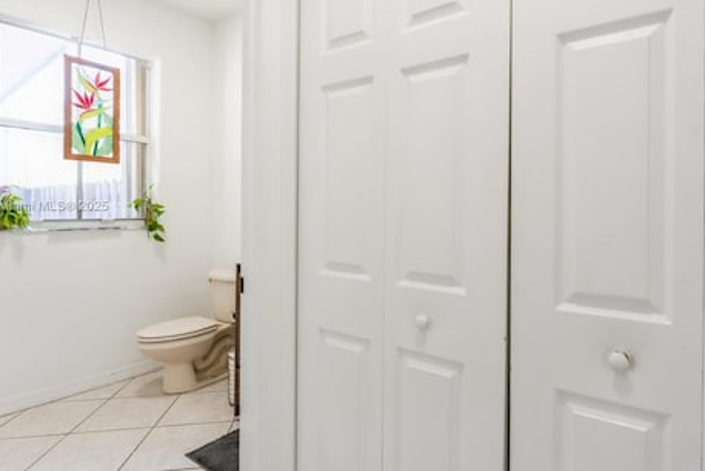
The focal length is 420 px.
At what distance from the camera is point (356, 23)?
3.98 ft

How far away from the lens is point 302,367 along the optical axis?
56.8 inches

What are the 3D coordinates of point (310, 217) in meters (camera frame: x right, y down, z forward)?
(-0.13, -0.06, 1.38)

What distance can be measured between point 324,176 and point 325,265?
28 centimetres

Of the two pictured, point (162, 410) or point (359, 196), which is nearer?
point (359, 196)

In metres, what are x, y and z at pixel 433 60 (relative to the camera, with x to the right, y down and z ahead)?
(0.21, -0.45, 1.05)

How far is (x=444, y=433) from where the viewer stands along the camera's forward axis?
3.58ft

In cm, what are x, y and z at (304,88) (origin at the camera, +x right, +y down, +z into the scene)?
(-15, -48, 137)

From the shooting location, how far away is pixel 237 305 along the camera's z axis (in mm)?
2269

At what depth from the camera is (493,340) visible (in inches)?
38.9

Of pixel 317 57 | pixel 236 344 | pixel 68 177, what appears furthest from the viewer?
pixel 68 177

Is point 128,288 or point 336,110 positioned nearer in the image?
point 336,110

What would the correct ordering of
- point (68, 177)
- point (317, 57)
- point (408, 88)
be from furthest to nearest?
point (68, 177), point (317, 57), point (408, 88)

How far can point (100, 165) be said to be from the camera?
2.99 metres

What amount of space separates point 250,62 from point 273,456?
49.4 inches

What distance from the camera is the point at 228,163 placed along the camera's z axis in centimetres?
334

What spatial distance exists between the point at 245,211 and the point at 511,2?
99 centimetres

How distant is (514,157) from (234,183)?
8.81 feet

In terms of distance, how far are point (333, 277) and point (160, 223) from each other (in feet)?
7.50

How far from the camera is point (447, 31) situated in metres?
1.01

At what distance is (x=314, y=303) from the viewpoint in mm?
1383

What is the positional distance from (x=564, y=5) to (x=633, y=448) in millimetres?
919
